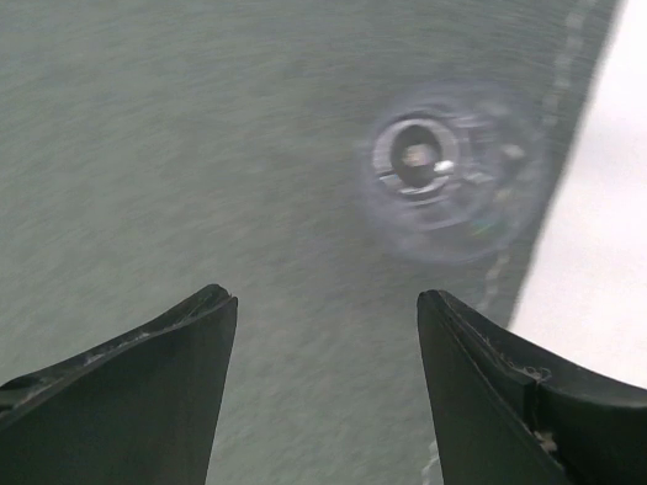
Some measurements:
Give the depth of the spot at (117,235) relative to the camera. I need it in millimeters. Approximately 317mm.
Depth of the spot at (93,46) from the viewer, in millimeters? Roughly 288mm.
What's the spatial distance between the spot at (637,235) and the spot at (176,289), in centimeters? About 31.0cm.
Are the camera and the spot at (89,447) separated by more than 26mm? yes
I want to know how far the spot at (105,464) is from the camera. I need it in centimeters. I'd estimate 6.8cm.
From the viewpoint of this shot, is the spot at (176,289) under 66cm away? yes
